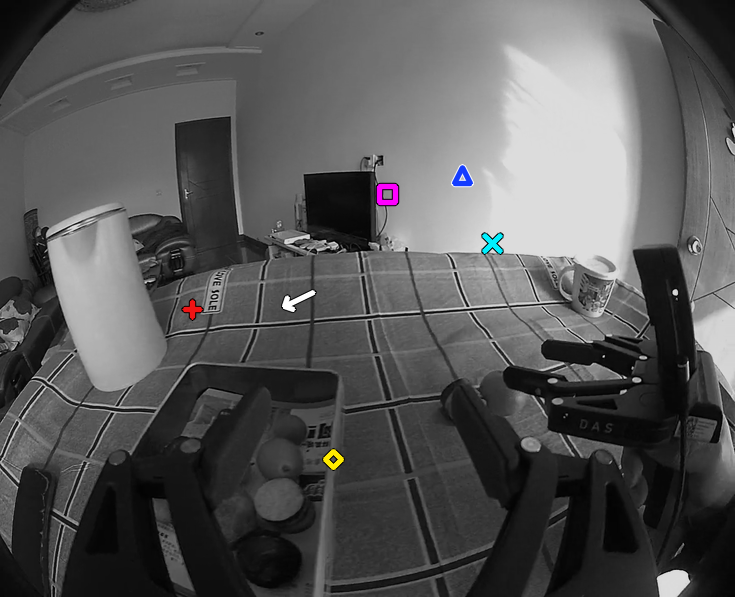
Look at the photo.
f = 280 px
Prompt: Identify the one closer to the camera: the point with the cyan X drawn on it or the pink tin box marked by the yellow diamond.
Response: The pink tin box marked by the yellow diamond

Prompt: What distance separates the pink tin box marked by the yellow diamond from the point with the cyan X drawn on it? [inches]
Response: 52.1 inches

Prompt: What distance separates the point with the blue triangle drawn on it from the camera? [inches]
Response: 47.6 inches

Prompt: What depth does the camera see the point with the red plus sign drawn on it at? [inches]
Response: 14.9 inches

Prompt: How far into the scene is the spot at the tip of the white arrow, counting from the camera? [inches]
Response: 15.4 inches

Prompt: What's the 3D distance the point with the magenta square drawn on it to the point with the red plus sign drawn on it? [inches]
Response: 60.2 inches

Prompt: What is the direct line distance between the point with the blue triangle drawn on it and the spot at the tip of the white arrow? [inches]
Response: 48.5 inches

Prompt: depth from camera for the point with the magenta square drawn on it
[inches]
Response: 64.7 inches

